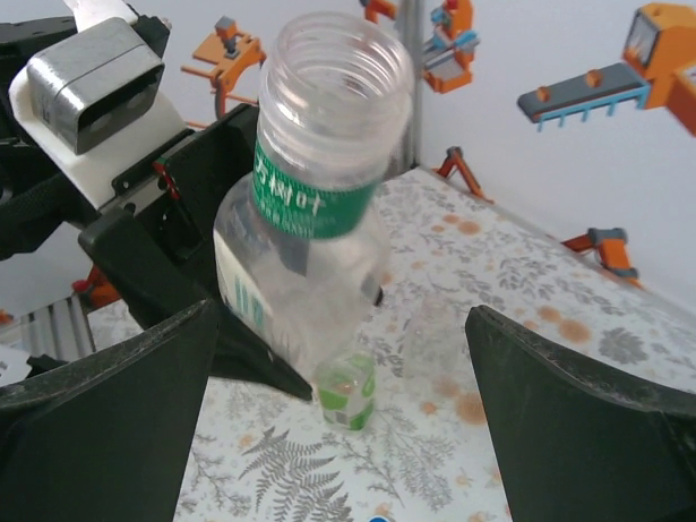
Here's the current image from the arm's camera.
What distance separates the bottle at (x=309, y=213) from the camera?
13.2 cm
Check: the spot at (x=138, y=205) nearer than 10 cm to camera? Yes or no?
no
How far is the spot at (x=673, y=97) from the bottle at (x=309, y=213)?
62.0 cm
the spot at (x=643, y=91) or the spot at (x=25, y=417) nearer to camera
the spot at (x=25, y=417)
